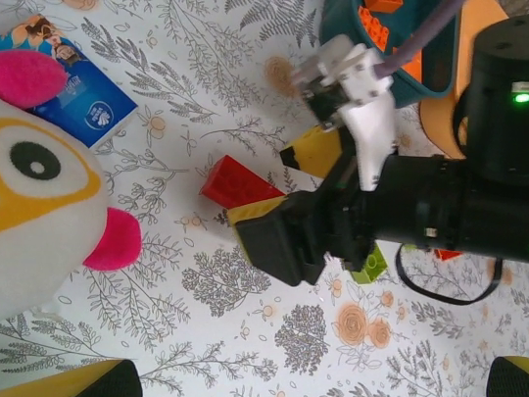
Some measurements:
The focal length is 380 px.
Prompt: In the frame, which way do you look from the orange lego located at (379, 31) to find the green brick located at (375, 267): down or up?
Response: Down

Prompt: If someone slid the green brick located at (375, 267) over to the teal bin located at (340, 19), would it travel up or down in the frame?
Response: Up

Prompt: right or left: to end up in the horizontal centre of the frame, which way does the orange lego located at (379, 31) move?
Response: Left

Prompt: Tell me if the teal bin located at (340, 19) is on the left or right side of the fingertips as seen in the image.
Response: Right

Prompt: Suppose the gripper slides to the right. Is it moving toward the green brick located at (375, 267)? True or false?
Response: True

Prompt: Would the fingertips move past the green brick located at (375, 267) with the gripper advancing 48 cm? True or false?
Response: True

